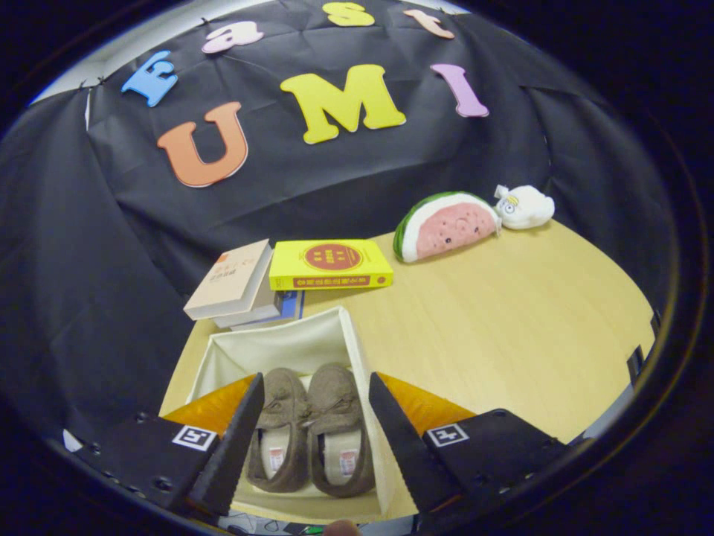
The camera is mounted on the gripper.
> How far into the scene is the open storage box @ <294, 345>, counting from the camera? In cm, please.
roughly 28.5 centimeters
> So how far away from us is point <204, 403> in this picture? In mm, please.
roughly 84 millimeters
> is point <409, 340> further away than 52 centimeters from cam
nope
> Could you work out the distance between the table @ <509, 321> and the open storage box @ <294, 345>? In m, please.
roughly 0.362 meters
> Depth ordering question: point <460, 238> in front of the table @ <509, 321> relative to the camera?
nope
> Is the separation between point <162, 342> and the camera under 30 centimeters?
nope
